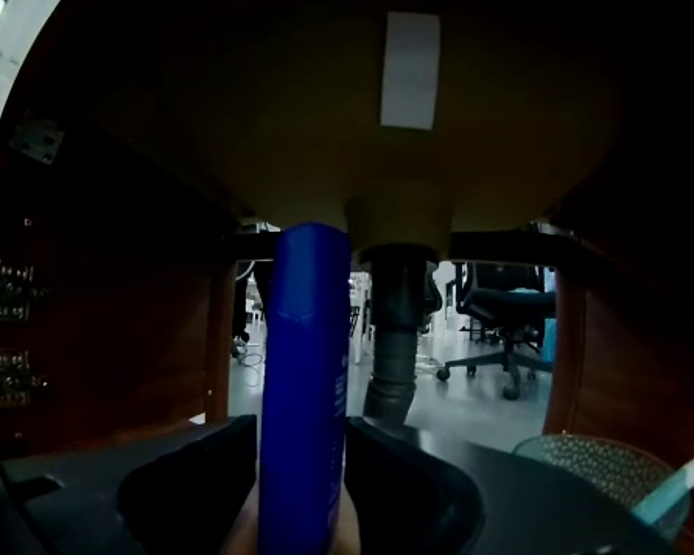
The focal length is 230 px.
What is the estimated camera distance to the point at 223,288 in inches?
14.58

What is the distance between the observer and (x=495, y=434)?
537 mm

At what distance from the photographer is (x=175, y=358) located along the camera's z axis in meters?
0.263

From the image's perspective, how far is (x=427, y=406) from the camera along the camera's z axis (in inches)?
31.15

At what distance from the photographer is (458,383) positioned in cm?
109.4

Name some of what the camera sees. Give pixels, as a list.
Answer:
- upright tall blue plastic bottle (305, 361)

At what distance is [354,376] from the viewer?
3.846 feet

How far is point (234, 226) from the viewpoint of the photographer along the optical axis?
40.4 cm
